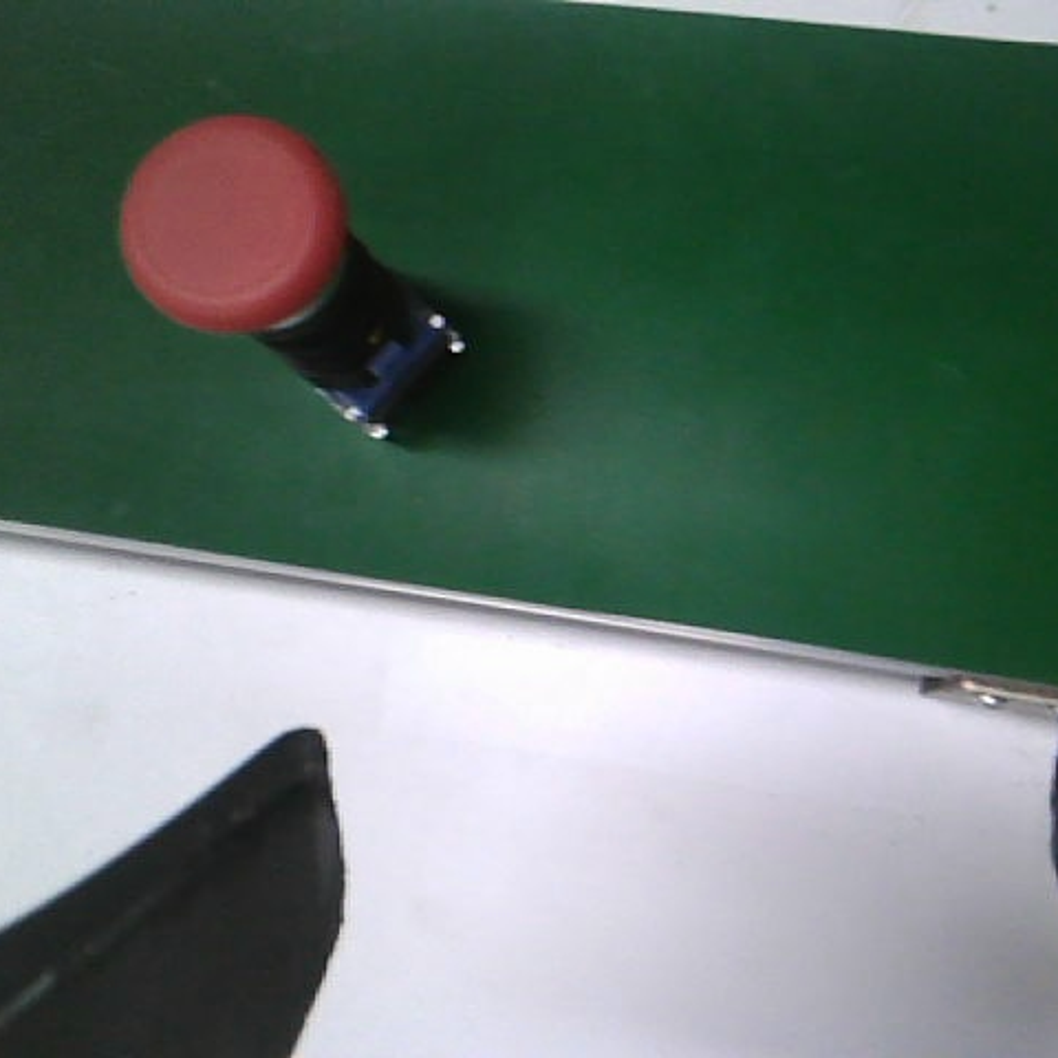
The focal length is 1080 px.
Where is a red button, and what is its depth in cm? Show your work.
Pixel: (234, 230)
Edge pixels: (122, 223), (344, 223)
Apparent span = 344 - 122 = 222 px
True span ≈ 3.6 cm
Depth = focal length × true span / apparent span = 1080 × 3.6 / 222 = 17.5 cm
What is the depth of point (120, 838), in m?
0.31
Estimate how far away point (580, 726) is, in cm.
30.6
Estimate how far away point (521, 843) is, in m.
0.30
